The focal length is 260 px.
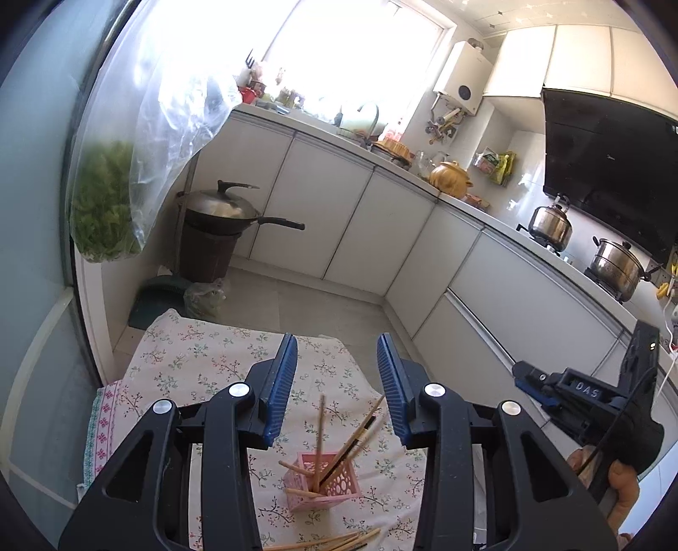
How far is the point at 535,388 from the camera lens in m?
0.171

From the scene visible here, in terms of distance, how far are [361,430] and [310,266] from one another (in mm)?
1085

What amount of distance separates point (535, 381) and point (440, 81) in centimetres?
193.5

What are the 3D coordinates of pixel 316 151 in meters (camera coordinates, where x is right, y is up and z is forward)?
(-0.098, 0.548, 1.045)

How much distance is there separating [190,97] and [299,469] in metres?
0.427

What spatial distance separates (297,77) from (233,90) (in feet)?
4.993

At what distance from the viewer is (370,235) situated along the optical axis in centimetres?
132.0

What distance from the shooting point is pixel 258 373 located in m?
0.092

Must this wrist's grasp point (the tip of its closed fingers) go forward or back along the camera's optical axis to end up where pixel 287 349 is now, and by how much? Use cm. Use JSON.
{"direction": "back", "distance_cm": 2.3}

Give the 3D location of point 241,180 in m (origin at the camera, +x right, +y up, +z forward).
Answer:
(-0.423, 0.420, 1.030)

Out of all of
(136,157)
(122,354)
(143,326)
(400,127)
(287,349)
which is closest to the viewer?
(287,349)

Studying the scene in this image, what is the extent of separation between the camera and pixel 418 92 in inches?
57.04

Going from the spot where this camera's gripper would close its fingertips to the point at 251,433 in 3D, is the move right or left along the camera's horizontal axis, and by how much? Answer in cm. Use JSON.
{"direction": "left", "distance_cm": 2.6}

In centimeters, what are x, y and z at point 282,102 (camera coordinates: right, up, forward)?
(-35.5, 108.6, 134.2)

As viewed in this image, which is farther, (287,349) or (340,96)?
(340,96)

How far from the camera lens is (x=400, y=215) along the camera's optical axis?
1.292 metres

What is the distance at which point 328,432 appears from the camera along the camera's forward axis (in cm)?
43.3

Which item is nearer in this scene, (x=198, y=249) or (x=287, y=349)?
(x=287, y=349)

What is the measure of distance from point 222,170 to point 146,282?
1.841 feet

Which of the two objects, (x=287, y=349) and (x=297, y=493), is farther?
(x=297, y=493)

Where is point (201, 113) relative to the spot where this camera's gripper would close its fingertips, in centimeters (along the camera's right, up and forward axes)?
(-13.7, 19.8, 6.6)

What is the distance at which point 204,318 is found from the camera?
77.9 cm

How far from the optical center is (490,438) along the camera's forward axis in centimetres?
6.5

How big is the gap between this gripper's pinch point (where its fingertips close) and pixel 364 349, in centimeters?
108.4

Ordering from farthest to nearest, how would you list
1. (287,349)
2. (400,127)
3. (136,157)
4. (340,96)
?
(400,127) > (340,96) > (136,157) > (287,349)

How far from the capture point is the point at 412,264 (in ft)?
4.536

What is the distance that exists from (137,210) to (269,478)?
39.9 cm
